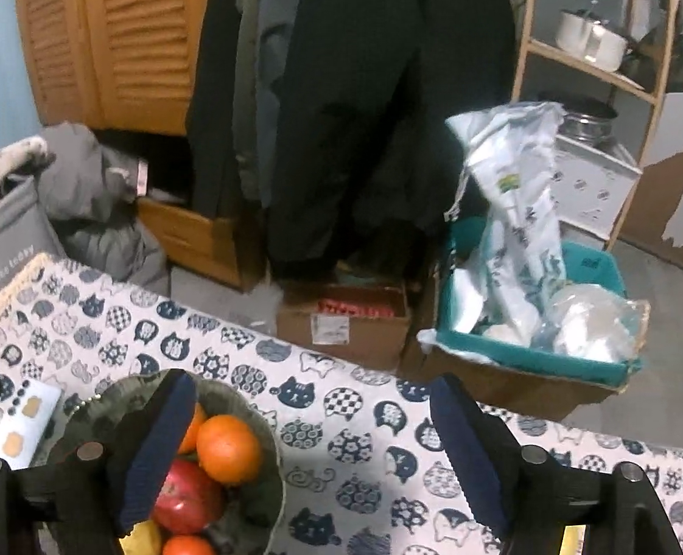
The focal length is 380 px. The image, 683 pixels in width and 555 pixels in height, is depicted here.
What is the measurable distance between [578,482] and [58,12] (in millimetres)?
1107

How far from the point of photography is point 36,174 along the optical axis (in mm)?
569

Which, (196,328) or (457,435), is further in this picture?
(196,328)

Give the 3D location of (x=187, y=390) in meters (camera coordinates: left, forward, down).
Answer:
(0.046, 0.102, 0.034)

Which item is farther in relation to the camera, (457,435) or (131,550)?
(131,550)

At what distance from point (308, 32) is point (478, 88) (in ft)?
0.853

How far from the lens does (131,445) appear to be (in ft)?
0.233

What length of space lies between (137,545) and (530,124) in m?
0.658

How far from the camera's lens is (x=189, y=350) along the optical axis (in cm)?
39.7

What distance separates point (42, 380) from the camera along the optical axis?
0.353m

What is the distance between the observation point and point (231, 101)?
51.4 centimetres

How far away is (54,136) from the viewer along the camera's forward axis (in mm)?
626

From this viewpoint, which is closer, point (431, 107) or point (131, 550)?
point (131, 550)

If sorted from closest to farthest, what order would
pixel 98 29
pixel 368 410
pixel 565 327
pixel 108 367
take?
pixel 368 410, pixel 108 367, pixel 565 327, pixel 98 29

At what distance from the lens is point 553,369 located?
1.533 feet

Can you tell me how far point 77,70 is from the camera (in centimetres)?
63.7

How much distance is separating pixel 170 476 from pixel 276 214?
405 mm

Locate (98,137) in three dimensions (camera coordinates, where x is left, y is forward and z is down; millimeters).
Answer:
(640, 801, -381)

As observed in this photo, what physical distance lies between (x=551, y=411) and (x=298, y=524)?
1.570 feet

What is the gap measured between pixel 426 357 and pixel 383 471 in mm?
254

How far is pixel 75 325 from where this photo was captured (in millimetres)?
407

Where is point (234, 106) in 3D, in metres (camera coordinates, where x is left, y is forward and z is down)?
(0.157, 0.511, -0.259)

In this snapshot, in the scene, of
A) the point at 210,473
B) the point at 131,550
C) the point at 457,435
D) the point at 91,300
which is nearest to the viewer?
the point at 457,435
